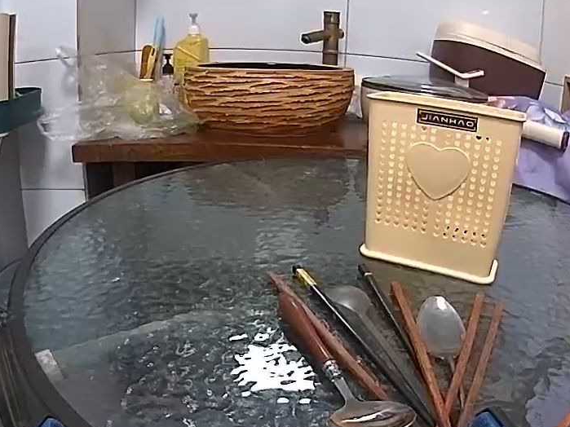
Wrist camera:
[request] right or left: to end up in the horizontal centre of the frame, which way does the cream perforated utensil holder at (443,187) move?
[reply] Left.
[request] If the robot picked up the cream perforated utensil holder at (443,187) and carried it to the woven basin at (267,98), would that object end up farther from the camera or closer to it than where it started?
[reply] Farther.
[request] Which horizontal direction in the frame leads the cream perforated utensil holder at (443,187) to the woven basin at (267,98)?
[reply] Left.
